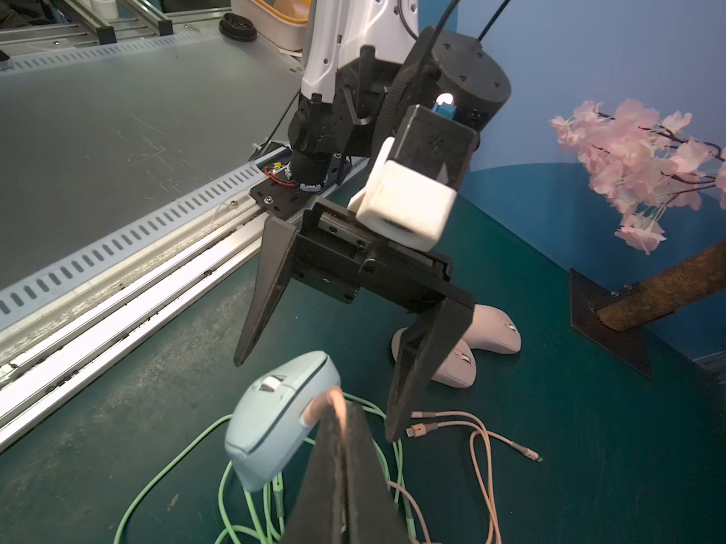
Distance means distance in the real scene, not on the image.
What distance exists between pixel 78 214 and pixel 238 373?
11.02 inches

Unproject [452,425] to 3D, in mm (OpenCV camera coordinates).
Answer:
(107, 174, 396)

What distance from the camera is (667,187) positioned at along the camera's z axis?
405mm

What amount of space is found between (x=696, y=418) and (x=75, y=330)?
0.899 metres

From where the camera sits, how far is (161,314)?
33.0 cm

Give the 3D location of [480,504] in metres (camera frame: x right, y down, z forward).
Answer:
(0.125, 0.235, 0.359)

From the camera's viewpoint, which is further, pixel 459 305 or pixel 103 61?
pixel 103 61

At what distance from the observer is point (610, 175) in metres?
0.420

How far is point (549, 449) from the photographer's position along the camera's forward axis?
42.9cm

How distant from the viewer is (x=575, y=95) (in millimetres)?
520

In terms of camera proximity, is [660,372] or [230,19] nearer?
[660,372]

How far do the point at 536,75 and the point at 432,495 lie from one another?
60.6 cm

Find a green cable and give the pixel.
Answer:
(182, 454)

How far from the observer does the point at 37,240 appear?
1.037 ft

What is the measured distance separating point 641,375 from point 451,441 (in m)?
0.418

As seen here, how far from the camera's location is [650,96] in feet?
1.564

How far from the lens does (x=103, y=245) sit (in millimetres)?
342

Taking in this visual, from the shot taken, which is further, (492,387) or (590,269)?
(590,269)
